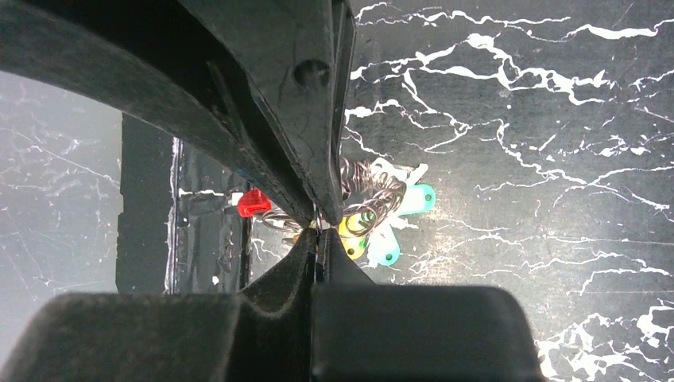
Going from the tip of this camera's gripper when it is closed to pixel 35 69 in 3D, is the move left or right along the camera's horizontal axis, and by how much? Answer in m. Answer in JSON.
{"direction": "left", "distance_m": 0.043}

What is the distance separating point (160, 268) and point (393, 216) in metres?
0.21

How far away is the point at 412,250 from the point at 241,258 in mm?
147

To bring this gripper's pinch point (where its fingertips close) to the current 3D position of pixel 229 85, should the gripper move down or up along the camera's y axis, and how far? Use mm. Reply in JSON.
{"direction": "up", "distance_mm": 44}

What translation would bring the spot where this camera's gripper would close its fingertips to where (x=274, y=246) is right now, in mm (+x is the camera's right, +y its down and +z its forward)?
(-46, 27, 146)

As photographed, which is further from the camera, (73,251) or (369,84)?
(73,251)

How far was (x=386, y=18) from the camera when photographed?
11.27 inches

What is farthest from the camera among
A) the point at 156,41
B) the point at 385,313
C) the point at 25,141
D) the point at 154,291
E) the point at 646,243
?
the point at 25,141

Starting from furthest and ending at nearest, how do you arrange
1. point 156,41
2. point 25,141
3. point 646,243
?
point 25,141, point 646,243, point 156,41

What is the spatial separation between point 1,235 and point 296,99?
40.3cm

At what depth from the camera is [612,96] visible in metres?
0.26

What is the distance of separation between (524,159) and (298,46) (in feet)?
0.85

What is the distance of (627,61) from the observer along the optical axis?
26.4cm

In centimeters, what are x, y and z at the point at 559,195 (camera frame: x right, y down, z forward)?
(17.4, 0.1, 26.8)

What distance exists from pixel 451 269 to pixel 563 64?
18.4cm

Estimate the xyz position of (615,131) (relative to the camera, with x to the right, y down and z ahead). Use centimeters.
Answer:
(21.5, -4.9, 26.4)

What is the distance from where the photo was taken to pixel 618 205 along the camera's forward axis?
0.863ft

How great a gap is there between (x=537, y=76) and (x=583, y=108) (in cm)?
4.3

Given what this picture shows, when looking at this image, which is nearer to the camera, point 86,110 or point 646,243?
point 646,243

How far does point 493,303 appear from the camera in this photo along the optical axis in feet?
0.11

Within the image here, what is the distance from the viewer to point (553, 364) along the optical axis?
0.27 meters

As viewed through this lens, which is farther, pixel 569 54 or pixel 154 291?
pixel 154 291

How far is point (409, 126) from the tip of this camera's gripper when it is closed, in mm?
167

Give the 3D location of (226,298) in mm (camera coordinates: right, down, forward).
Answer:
(-11, 10, 33)

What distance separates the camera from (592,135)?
0.27 metres

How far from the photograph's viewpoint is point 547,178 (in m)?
0.27

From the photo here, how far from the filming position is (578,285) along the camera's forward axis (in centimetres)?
26.6
